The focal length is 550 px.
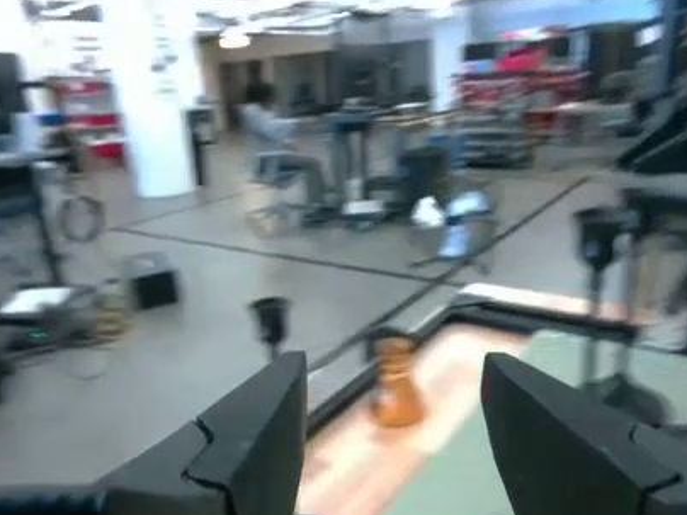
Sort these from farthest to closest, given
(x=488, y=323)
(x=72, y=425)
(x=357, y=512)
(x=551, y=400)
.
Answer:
(x=72, y=425) > (x=488, y=323) > (x=357, y=512) > (x=551, y=400)

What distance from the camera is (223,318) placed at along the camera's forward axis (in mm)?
3102

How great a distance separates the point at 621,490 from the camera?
61mm

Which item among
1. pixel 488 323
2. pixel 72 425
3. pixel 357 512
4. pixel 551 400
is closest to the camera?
pixel 551 400

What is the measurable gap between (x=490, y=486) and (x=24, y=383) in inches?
110.66

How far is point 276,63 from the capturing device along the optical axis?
16.729 ft

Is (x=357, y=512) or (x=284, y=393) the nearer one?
(x=284, y=393)

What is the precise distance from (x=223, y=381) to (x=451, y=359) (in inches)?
72.45

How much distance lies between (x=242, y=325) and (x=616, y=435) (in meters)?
2.992

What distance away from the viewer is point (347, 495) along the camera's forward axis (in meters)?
0.554

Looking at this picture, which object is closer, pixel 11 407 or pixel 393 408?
pixel 393 408

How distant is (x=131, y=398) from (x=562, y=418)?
101.27 inches

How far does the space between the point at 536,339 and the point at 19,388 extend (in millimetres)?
2684

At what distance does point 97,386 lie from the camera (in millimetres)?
2510

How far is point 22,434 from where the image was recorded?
7.202 feet

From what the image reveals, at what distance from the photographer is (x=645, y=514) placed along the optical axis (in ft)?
0.185

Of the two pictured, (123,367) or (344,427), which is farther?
(123,367)

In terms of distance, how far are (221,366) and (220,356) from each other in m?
0.103

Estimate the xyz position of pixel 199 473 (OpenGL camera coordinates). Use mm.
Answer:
(-16, -24, -60)

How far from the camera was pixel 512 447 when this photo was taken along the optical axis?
8.9 cm

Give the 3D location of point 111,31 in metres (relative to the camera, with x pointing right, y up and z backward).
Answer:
(-1.911, 1.859, -4.593)

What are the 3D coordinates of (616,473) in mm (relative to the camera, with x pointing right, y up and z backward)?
(31, -25, -61)

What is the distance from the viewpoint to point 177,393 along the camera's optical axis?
2.397 meters
